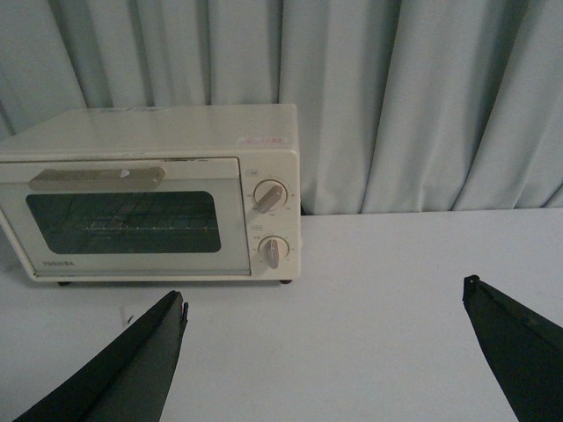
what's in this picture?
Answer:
a cream toshiba toaster oven with two knobs sits on a white surface in front of a pale grey curtain, with two dark gripper fingers poking in from the bottom corners.
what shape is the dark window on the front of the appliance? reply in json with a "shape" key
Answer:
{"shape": "rectangle"}
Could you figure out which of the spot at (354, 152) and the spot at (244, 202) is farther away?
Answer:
the spot at (354, 152)
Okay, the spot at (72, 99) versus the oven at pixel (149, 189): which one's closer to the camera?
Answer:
the oven at pixel (149, 189)
